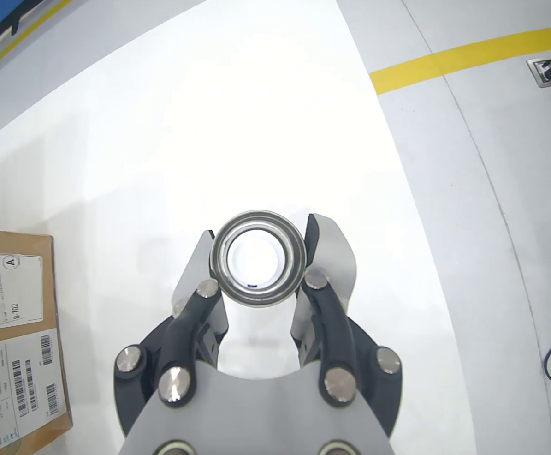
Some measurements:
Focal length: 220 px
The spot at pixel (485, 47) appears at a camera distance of 749 mm.
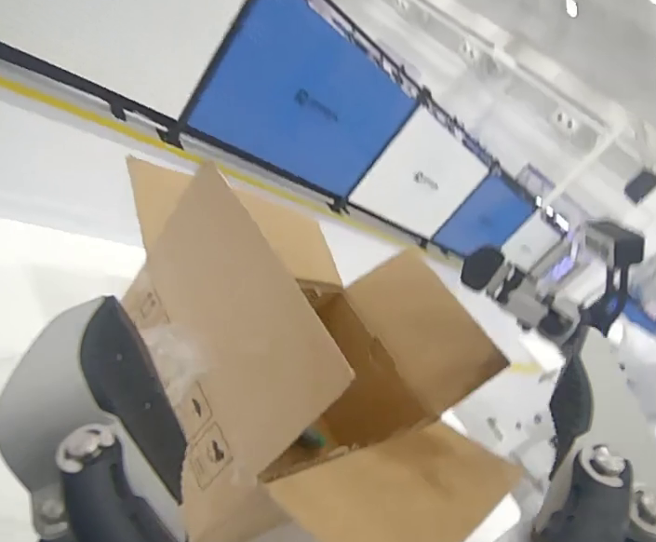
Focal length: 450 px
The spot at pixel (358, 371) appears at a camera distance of 606 mm.
